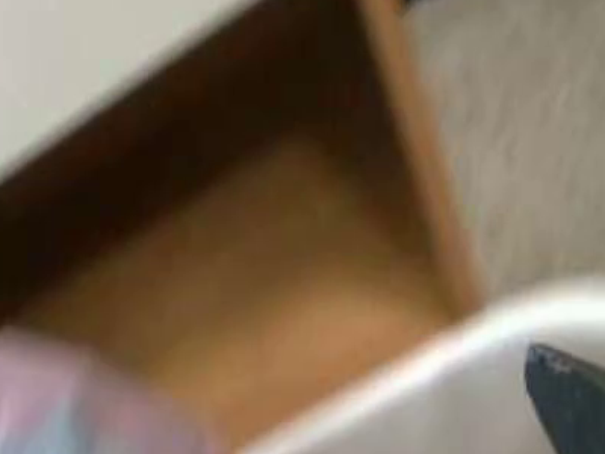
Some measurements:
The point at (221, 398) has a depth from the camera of 50 cm.
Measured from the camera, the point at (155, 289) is 57 cm away.
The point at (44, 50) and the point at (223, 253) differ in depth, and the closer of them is the point at (44, 50).
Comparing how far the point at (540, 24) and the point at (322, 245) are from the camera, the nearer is the point at (322, 245).
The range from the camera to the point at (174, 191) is 62 cm.
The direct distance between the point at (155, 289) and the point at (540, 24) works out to 37 cm.
